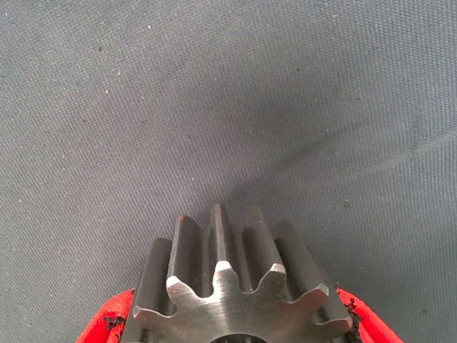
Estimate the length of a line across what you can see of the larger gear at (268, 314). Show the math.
Actual size ≈ 4.4 cm
Opposite edges: (131, 314), (348, 314)
Apparent size = 348 − 131 = 217 px
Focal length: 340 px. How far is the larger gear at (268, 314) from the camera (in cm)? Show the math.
Depth = focal length × actual size / apparent size = 340 × 4.4 / 217 = 6.9 cm
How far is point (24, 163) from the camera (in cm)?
12.1
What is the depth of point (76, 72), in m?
0.108
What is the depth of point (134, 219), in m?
0.130
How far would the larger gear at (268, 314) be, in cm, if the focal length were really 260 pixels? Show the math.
Depth = focal length × actual size / apparent size = 260 × 4.4 / 217 = 5.3 cm
